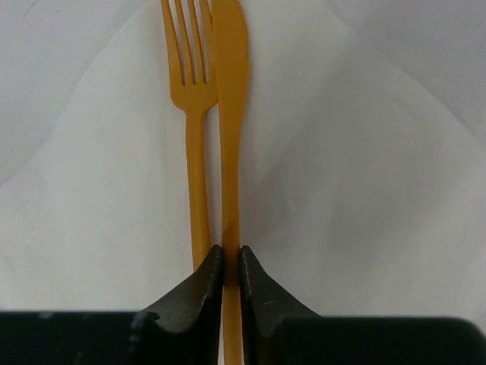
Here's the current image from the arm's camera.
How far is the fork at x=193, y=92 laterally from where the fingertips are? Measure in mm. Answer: Left 17 mm
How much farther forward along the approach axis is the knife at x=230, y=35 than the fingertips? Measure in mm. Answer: 61 mm
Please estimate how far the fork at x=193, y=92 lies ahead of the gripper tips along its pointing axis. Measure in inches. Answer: 1.9 in
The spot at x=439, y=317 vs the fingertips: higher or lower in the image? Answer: Lower
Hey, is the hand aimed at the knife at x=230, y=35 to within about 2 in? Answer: No
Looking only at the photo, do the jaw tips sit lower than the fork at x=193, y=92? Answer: Yes
